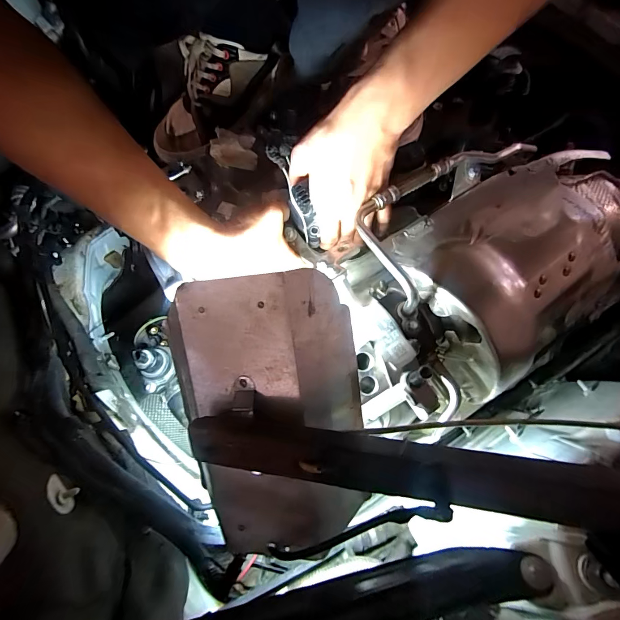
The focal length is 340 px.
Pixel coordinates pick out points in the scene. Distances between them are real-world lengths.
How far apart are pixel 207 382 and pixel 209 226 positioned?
0.128 m

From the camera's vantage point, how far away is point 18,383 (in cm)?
35.9

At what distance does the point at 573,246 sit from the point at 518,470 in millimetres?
215

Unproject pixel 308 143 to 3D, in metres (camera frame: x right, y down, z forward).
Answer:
(-0.001, -0.148, 0.303)

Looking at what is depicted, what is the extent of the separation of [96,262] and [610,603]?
76.9cm

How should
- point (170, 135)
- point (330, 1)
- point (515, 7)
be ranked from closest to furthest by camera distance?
point (515, 7)
point (330, 1)
point (170, 135)

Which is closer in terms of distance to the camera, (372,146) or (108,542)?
(372,146)

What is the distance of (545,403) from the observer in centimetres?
49.0

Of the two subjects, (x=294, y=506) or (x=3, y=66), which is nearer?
(x=3, y=66)

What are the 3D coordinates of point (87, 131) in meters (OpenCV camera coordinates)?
(-0.156, -0.126, 0.240)

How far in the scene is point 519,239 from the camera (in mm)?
324

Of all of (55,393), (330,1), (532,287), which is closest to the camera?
(330,1)

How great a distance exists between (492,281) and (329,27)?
0.769 feet

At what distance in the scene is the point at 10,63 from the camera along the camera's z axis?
0.697 feet

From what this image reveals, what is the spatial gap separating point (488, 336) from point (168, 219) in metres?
0.272

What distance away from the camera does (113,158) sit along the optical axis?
0.248 m

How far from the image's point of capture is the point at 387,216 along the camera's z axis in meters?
0.347

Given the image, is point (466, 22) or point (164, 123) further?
point (164, 123)

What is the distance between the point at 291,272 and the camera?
242mm

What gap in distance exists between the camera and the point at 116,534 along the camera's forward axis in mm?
331

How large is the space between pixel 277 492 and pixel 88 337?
38.3cm

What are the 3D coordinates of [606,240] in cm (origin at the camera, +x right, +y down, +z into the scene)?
(29.4, -6.9, 33.9)

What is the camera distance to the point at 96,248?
2.049ft
